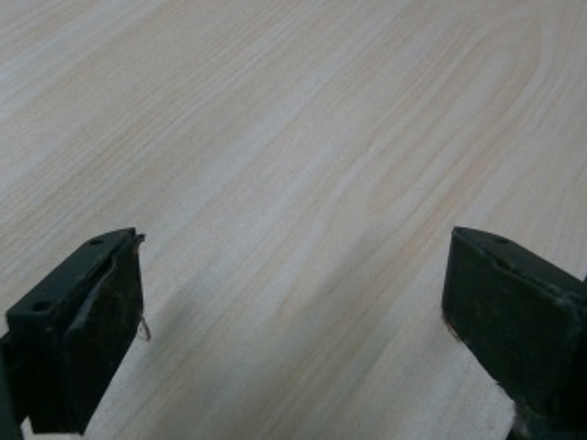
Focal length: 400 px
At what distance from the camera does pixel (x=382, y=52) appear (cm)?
around 16.9 centimetres
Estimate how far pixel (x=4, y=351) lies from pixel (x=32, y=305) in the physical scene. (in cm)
around 0.9 centimetres
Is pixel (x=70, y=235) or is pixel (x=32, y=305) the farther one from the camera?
pixel (x=70, y=235)
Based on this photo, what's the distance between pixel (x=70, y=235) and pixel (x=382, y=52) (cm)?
around 14.0 centimetres
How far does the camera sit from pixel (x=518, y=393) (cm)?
around 7.7 centimetres
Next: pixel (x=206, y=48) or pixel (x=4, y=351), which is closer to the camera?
pixel (x=4, y=351)
